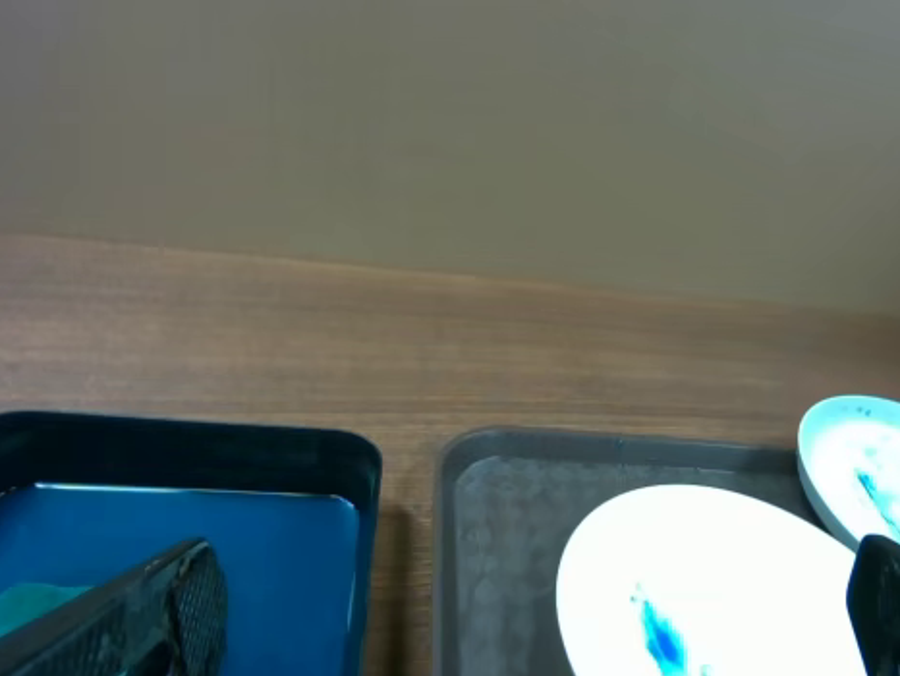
> On a round trip from its current spot to the liquid at <62, 537> and back, does the gripper's outbound leg head left in the camera view?
Yes.
> Would turning the camera left swing it away from or toward the liquid at <62, 537>?
Toward.
